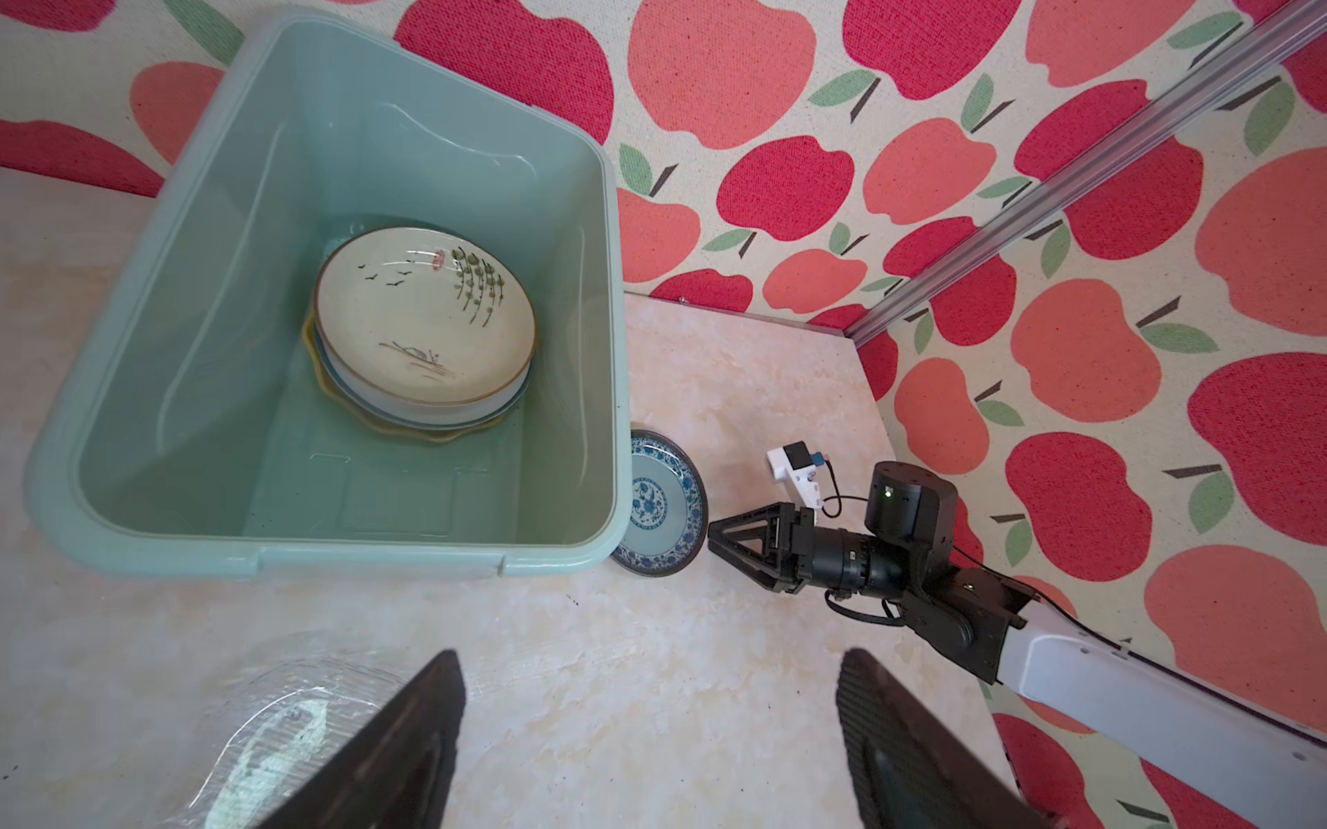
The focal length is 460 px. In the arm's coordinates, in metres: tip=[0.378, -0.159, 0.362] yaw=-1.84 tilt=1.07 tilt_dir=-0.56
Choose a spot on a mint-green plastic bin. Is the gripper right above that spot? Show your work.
Mint-green plastic bin: pixel (200, 468)
Going straight down, the gripper lands at: (443, 694)
Error right in the image ≈ -0.167 m
Error up in the image ≈ 0.109 m
Image right, in the arm's axes = (cos(yaw), sin(yaw)) = (cos(-1.84), sin(-1.84)) = (-0.266, -0.964)
Image up, in the arm's axes = (-sin(yaw), cos(yaw)) = (0.964, -0.266)
Move = error right × image right + error up × image up = -0.167 × (-0.266, -0.964) + 0.109 × (0.964, -0.266) = (0.149, 0.132) m
Goal = tip + move = (0.378, -0.159) + (0.149, 0.132) = (0.527, -0.027) m
Distance to move = √(0.149² + 0.132²) = 0.199 m
Lined up (within 0.02 m)? 0.199 ≥ 0.02, so no
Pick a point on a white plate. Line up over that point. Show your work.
White plate: pixel (421, 309)
Going straight down, the gripper lands at: (443, 694)
Error right in the image ≈ -0.084 m
Error up in the image ≈ 0.292 m
Image right, in the arm's axes = (cos(yaw), sin(yaw)) = (cos(-1.84), sin(-1.84)) = (-0.266, -0.964)
Image up, in the arm's axes = (-sin(yaw), cos(yaw)) = (0.964, -0.266)
Move = error right × image right + error up × image up = -0.084 × (-0.266, -0.964) + 0.292 × (0.964, -0.266) = (0.304, 0.003) m
Goal = tip + move = (0.378, -0.159) + (0.304, 0.003) = (0.682, -0.156) m
Distance to move = √(0.304² + 0.003²) = 0.304 m
Lined up before moving (within 0.02 m)? 0.304 ≥ 0.02, so no
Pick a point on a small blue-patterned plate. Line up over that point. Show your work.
Small blue-patterned plate: pixel (670, 508)
Going straight down, the gripper lands at: (443, 694)
Error right in the image ≈ 0.206 m
Error up in the image ≈ 0.169 m
Image right, in the arm's axes = (cos(yaw), sin(yaw)) = (cos(-1.84), sin(-1.84)) = (-0.266, -0.964)
Image up, in the arm's axes = (-sin(yaw), cos(yaw)) = (0.964, -0.266)
Move = error right × image right + error up × image up = 0.206 × (-0.266, -0.964) + 0.169 × (0.964, -0.266) = (0.108, -0.244) m
Goal = tip + move = (0.378, -0.159) + (0.108, -0.244) = (0.486, -0.403) m
Distance to move = √(0.108² + (-0.244)²) = 0.267 m
Lined up before moving (within 0.02 m)? 0.267 ≥ 0.02, so no
